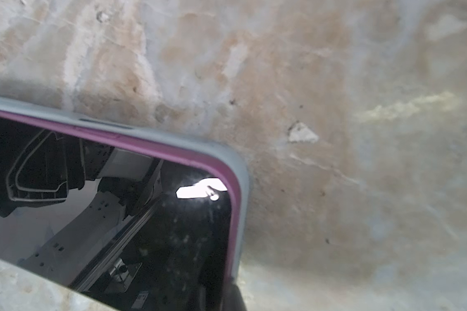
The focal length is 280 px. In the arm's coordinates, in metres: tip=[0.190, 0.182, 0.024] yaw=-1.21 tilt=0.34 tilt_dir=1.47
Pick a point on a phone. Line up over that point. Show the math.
Phone: pixel (111, 206)
Where the gripper would land: (224, 262)
Error right in the picture ≈ -0.040 m
Error up in the picture ≈ 0.024 m
Picture right, in the arm's axes = (cos(yaw), sin(yaw)) = (cos(-1.21), sin(-1.21)) = (0.353, -0.936)
Picture up, in the arm's axes = (-sin(yaw), cos(yaw)) = (0.936, 0.353)
Move = error right × picture right + error up × picture up = -0.040 × (0.353, -0.936) + 0.024 × (0.936, 0.353) = (0.008, 0.046) m
Goal = tip + move = (0.190, 0.182) + (0.008, 0.046) = (0.198, 0.228) m
Distance to move = √(0.008² + 0.046²) = 0.047 m
Lined up already (within 0.02 m)? 0.047 ≥ 0.02, so no
